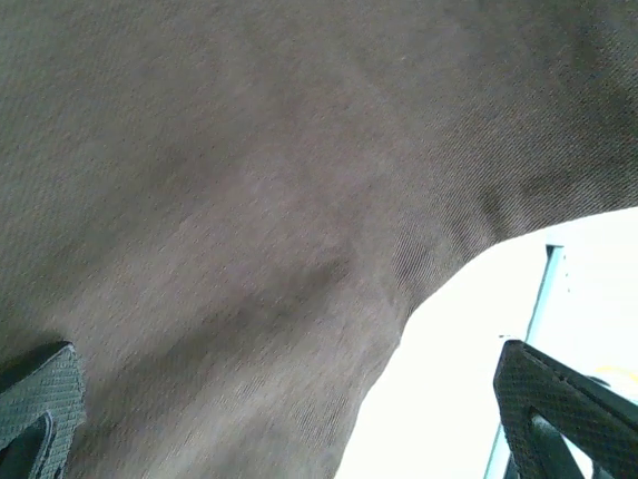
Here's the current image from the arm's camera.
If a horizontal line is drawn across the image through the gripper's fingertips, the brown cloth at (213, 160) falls above it.
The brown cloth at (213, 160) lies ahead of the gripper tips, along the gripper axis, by 5.2 cm.
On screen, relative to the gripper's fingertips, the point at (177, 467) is lower.
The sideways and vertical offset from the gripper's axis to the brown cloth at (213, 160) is 2.2 cm left and 2.9 cm up.
